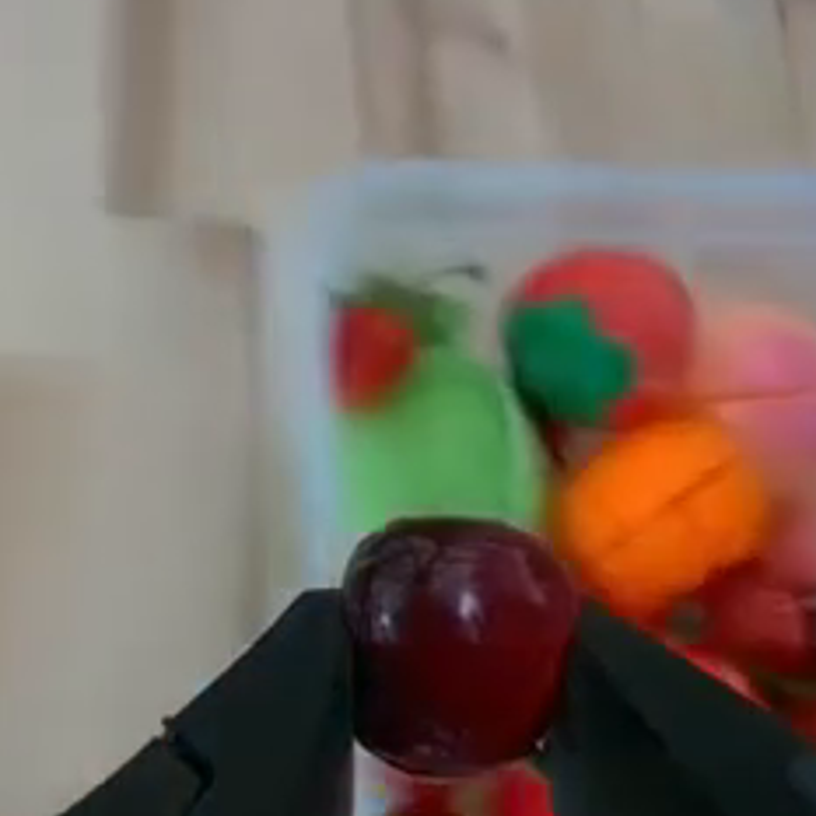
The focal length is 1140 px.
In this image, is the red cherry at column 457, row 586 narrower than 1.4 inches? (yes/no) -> yes
